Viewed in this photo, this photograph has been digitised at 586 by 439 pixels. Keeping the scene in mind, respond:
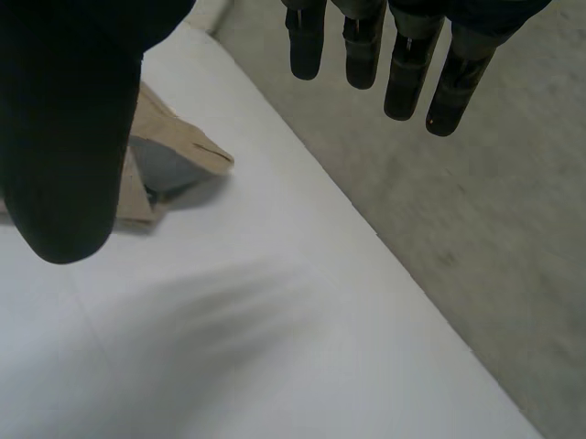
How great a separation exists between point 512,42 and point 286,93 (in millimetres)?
434

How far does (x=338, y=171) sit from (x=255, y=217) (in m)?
0.308

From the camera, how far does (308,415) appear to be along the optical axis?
0.296m

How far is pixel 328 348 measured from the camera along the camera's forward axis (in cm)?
37.2

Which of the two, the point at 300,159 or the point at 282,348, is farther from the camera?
the point at 300,159

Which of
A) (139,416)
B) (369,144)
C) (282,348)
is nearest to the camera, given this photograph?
(139,416)

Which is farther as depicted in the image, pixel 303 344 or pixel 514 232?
pixel 514 232

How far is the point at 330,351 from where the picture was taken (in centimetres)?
37.0

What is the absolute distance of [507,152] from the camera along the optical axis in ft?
1.855

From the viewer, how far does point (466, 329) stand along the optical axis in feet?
2.000

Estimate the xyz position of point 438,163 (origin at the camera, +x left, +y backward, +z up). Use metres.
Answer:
(-0.258, -0.626, 0.093)

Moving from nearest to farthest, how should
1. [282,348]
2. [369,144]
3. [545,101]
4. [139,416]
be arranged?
[139,416], [282,348], [545,101], [369,144]

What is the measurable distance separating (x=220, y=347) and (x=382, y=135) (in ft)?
1.702

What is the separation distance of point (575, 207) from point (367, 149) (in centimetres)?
34.1

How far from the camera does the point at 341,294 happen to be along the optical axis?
1.524ft

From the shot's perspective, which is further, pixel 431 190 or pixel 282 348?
pixel 431 190

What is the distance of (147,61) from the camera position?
619 millimetres

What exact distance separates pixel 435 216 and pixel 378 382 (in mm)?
349

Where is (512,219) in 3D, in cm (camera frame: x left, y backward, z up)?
(-35.1, -56.5, -0.5)

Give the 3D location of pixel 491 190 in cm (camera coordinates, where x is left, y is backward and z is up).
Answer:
(-32.7, -58.1, 4.2)

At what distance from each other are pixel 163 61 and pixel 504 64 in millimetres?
578

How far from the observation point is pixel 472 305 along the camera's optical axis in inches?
23.76

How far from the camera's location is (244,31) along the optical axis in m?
0.869
